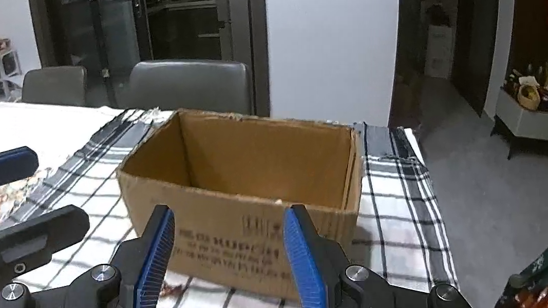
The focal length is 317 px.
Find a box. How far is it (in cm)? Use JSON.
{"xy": [245, 185], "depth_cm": 43.5}
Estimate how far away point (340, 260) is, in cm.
8.6
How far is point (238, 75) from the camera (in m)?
0.786
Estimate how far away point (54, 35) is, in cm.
191.0
